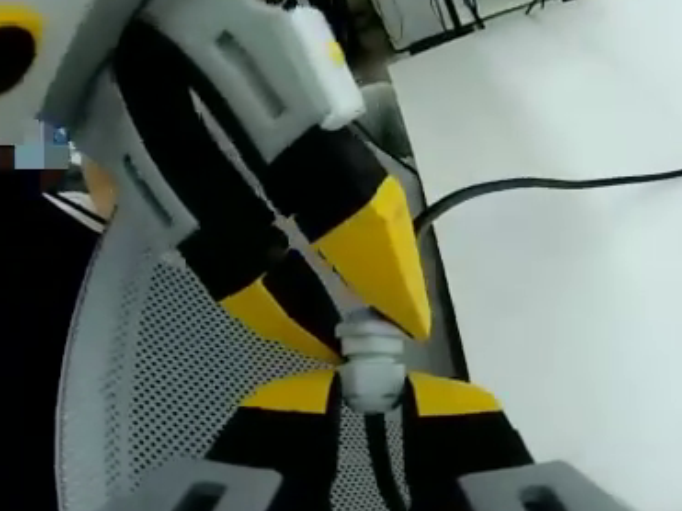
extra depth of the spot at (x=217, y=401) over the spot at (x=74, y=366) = 5.0 centimeters
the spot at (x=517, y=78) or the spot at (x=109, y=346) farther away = The spot at (x=517, y=78)
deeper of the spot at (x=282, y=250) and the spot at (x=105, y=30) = The spot at (x=282, y=250)
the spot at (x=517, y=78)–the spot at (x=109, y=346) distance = 46.7 centimeters
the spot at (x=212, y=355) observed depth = 20.7 centimeters
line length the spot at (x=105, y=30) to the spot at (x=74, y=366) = 14.8 centimeters
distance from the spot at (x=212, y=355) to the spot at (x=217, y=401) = 2.6 centimeters
